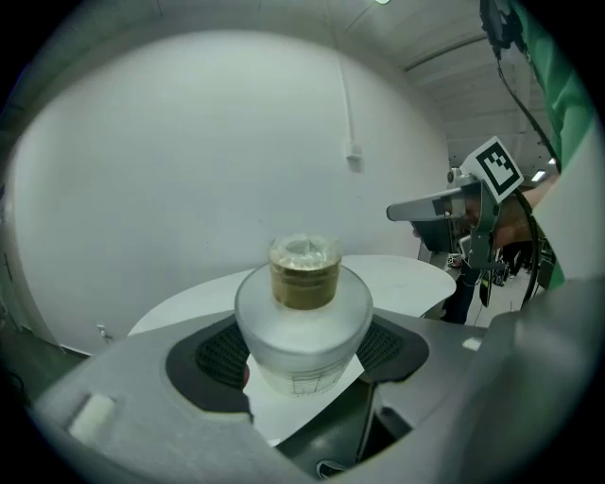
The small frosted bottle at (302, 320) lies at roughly 56 millimeters from the camera.
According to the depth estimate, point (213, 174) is 513 millimeters from the camera.
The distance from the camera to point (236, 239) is 606 millimeters.
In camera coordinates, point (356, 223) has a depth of 848 millimeters.
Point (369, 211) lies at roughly 869 millimeters from the camera.
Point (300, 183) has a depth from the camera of 666 millimeters.
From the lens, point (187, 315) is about 328 millimeters away.
